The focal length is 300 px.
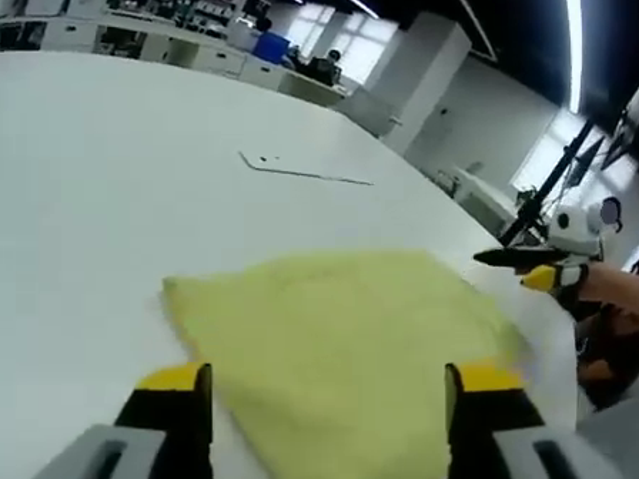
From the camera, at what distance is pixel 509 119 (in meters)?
3.81

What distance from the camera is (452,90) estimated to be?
4395 millimetres

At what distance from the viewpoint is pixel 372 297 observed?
0.27 m

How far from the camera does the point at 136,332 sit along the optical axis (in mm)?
146

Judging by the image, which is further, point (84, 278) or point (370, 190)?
point (370, 190)

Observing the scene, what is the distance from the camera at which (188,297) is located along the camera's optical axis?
0.18 m

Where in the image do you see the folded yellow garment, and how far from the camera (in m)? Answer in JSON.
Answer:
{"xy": [348, 362], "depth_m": 0.197}

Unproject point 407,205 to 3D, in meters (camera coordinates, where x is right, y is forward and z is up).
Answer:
(0.175, 0.583, 0.067)

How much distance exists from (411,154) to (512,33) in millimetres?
2825

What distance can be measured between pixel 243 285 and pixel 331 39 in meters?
6.79

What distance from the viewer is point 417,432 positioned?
17.2 centimetres

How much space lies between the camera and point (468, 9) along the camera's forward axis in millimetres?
2610

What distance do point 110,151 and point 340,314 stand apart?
0.959 feet

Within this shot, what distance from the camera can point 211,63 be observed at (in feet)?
5.84

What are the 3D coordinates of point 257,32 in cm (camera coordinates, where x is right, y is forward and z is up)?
(-55.0, 212.2, 180.0)

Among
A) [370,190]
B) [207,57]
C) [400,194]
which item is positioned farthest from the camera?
[207,57]

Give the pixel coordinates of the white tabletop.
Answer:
(27, 205)

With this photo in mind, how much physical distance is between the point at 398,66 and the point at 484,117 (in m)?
1.64

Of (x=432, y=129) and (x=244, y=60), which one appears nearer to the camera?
(x=244, y=60)
